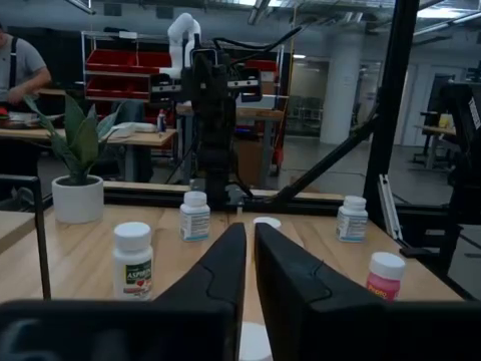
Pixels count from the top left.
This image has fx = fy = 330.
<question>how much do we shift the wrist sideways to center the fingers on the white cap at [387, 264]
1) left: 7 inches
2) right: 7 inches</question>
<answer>2) right: 7 inches</answer>
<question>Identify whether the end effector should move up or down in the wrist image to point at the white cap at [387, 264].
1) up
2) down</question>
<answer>2) down</answer>
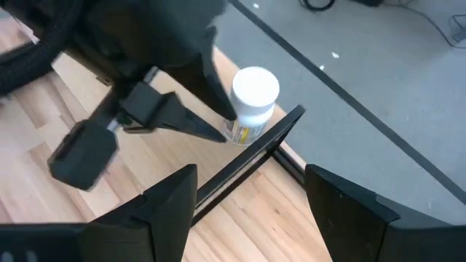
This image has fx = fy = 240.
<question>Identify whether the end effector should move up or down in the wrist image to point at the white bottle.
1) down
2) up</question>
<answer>2) up</answer>
